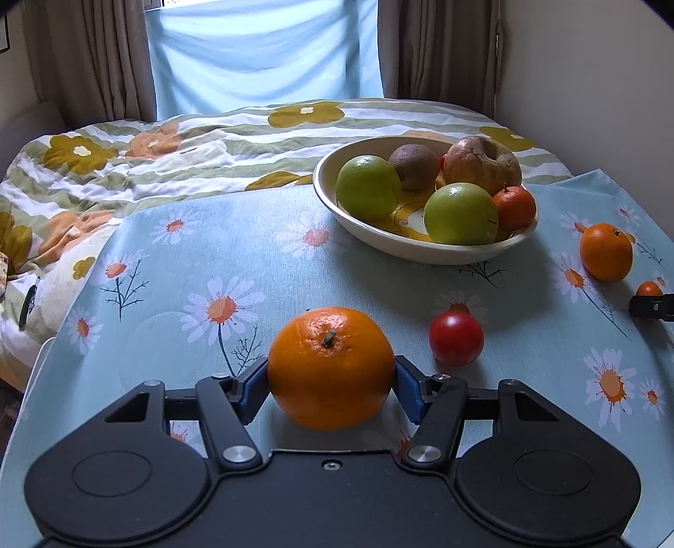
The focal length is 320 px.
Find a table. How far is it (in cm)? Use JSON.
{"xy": [211, 253], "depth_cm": 25.0}
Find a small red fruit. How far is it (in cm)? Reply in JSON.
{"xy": [456, 337], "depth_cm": 16.1}
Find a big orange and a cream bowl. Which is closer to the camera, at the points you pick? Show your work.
Big orange: at (331, 367), depth ≈ 12.0 cm
Cream bowl: at (421, 249), depth ≈ 19.3 cm
Comparison: 12.0 < 19.3
Answer: big orange
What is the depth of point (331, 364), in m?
0.120
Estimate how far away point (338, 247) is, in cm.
24.7
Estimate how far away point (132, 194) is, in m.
0.744
